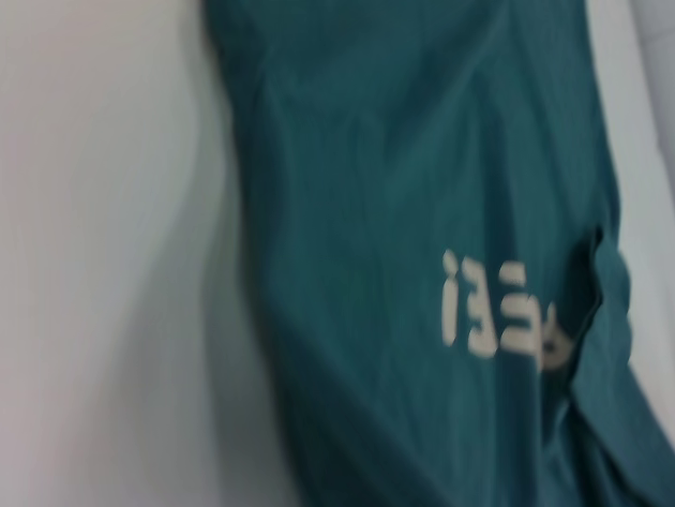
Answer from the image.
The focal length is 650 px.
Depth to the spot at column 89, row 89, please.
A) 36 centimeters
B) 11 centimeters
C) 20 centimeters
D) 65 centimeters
C) 20 centimeters

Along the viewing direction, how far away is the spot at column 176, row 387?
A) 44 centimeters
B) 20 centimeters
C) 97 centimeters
B) 20 centimeters

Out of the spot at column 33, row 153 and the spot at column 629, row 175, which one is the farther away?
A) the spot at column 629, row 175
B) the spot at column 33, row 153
A) the spot at column 629, row 175

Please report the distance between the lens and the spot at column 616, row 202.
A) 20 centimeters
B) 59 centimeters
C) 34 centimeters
B) 59 centimeters

